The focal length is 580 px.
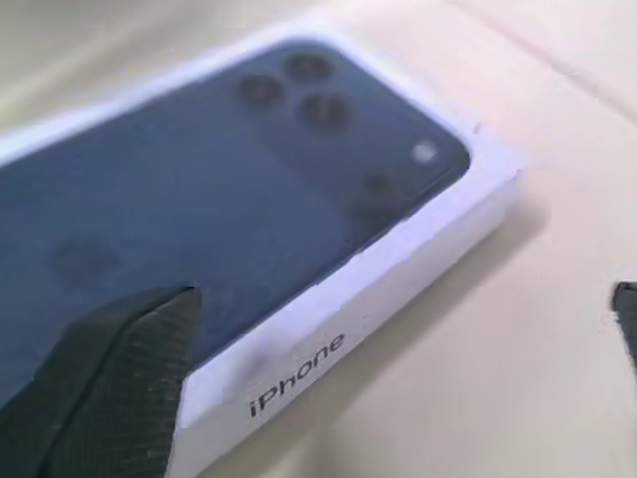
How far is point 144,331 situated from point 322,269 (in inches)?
2.64

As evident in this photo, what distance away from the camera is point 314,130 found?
173 mm

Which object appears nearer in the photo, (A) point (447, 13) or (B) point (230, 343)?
(B) point (230, 343)

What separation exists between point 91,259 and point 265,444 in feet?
0.200

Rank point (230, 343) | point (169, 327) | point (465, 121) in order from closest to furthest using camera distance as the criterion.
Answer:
1. point (169, 327)
2. point (230, 343)
3. point (465, 121)

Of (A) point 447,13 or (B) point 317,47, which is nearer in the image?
(B) point 317,47

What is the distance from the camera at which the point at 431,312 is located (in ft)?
0.557

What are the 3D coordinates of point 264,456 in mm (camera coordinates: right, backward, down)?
(-13, -142, 54)

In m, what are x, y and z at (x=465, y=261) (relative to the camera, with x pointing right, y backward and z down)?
(0.047, -0.182, 0.007)

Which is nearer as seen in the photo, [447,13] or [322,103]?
[322,103]

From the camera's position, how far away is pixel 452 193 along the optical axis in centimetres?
16.1

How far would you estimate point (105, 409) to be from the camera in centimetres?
6.7

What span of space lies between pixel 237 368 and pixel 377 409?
0.045 meters

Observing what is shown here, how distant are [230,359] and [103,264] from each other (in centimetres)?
3.7

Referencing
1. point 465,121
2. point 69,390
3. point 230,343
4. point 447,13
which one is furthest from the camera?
point 447,13

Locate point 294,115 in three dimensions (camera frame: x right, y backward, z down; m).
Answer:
(-0.007, -0.177, -0.037)

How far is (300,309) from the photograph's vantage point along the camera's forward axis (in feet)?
0.442

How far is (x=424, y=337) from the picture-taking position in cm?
16.4

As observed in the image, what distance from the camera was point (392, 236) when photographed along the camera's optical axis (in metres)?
0.150

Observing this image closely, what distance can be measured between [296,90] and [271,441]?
0.344 ft

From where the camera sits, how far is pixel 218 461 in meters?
0.140

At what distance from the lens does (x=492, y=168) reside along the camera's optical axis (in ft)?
0.552

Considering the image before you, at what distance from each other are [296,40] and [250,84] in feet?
0.092
